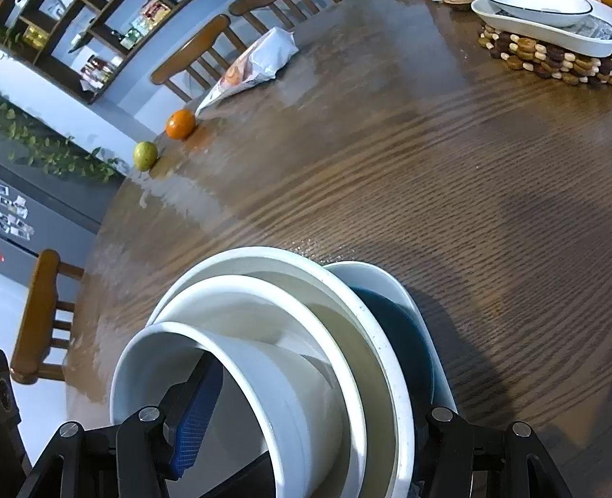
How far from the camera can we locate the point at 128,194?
0.590 metres

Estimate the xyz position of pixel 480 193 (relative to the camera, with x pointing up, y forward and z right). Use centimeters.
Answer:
(3.5, 14.7, 10.1)

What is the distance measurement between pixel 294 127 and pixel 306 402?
10.59 inches

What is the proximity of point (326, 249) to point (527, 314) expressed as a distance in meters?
0.127

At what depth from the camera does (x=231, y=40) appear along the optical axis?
3.189 ft

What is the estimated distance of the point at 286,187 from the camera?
24.4 centimetres

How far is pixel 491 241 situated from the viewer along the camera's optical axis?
131 millimetres

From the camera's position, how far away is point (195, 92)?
4.022 feet

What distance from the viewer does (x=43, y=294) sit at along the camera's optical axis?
0.547 meters

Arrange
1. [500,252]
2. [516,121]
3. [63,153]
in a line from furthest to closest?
1. [63,153]
2. [516,121]
3. [500,252]

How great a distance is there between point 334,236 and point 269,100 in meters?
0.271

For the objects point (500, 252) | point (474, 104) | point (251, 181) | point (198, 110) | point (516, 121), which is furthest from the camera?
point (198, 110)

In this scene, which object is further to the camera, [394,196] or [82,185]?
[82,185]

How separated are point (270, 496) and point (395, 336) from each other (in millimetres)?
76

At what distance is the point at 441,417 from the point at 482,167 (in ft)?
0.484

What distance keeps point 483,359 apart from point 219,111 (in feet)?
1.705

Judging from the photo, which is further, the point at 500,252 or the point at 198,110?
the point at 198,110

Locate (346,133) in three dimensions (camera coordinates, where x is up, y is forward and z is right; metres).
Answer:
(0.099, 0.236, 0.035)

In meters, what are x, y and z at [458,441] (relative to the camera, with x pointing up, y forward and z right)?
(-0.050, 0.058, 0.042)

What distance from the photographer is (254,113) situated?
367 millimetres

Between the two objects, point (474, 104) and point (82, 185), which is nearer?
point (474, 104)

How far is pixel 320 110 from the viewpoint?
0.911 feet

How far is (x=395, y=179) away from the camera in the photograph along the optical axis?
185 mm
